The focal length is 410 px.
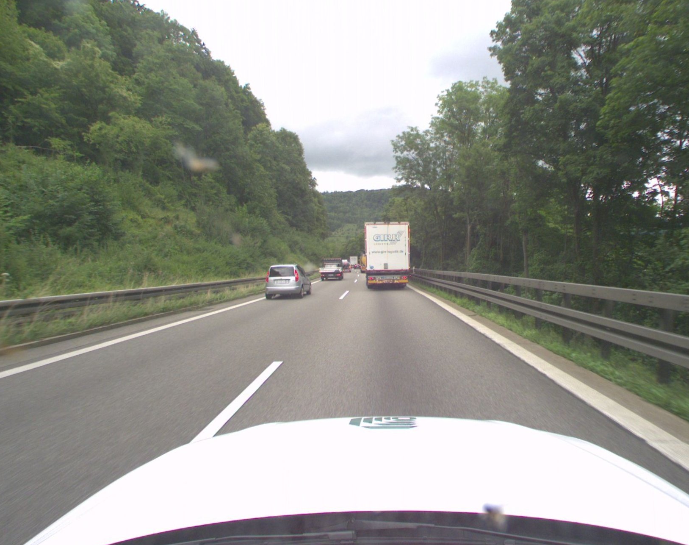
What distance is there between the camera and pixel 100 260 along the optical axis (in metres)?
22.3

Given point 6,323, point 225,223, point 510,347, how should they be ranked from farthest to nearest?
point 225,223, point 6,323, point 510,347

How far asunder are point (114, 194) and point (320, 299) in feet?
64.1

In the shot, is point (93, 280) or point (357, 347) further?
point (93, 280)

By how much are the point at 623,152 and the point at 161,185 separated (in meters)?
39.8

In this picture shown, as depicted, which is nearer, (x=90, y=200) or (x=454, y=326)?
(x=454, y=326)

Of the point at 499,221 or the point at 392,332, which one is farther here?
the point at 499,221

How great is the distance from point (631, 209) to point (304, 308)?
14313mm

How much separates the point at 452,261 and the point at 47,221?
3330 centimetres

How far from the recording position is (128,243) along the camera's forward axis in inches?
1186

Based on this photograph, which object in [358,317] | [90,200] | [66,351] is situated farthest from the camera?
[90,200]

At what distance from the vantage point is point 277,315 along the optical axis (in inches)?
497

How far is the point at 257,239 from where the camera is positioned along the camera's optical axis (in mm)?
40572

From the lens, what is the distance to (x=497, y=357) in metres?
6.33

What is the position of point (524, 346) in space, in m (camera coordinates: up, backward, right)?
(-1.29, -7.13, 3.23)

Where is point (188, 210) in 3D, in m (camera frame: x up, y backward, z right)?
(6.73, -46.55, -16.96)

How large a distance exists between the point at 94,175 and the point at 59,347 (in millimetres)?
23055

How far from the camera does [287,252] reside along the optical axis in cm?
5597

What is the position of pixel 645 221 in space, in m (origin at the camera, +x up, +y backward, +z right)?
(1.98, -15.04, 11.75)

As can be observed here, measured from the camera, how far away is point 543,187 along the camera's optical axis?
2055 cm

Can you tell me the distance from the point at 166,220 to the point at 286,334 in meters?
32.2

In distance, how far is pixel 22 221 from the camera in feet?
82.9

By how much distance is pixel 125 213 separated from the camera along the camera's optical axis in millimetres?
30063
